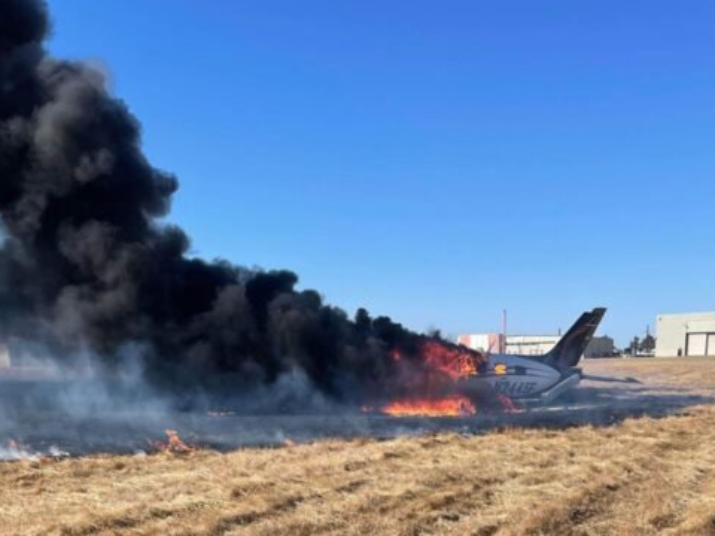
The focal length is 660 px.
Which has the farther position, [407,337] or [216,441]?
[407,337]

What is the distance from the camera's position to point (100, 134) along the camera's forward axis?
65.9 ft

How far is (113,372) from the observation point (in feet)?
72.3

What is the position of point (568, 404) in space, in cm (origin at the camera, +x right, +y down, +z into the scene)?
(911, 589, 2798)

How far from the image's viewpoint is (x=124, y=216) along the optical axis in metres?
20.7

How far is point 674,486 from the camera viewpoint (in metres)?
11.2

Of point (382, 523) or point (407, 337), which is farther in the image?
point (407, 337)

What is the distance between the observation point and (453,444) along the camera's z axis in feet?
51.2

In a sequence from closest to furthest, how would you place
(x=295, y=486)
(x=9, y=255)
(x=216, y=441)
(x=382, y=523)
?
(x=382, y=523) → (x=295, y=486) → (x=216, y=441) → (x=9, y=255)

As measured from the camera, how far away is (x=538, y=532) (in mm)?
8691

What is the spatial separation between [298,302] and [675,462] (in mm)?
12916

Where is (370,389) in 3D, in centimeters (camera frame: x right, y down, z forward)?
(46, 429, 2330)

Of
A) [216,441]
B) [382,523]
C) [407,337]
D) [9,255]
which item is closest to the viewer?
[382,523]

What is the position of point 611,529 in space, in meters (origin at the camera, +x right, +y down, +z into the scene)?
(3.48, 3.58, 8.83)

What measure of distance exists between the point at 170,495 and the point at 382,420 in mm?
9980

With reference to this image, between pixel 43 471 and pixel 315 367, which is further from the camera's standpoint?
pixel 315 367

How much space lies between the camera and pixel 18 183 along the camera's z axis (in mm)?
19273

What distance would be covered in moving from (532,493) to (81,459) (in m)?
9.54

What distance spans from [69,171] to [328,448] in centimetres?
1100

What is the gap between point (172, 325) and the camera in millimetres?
20399

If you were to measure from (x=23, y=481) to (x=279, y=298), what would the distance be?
10.9 meters

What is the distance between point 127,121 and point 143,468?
39.8 feet

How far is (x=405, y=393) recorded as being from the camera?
77.2ft
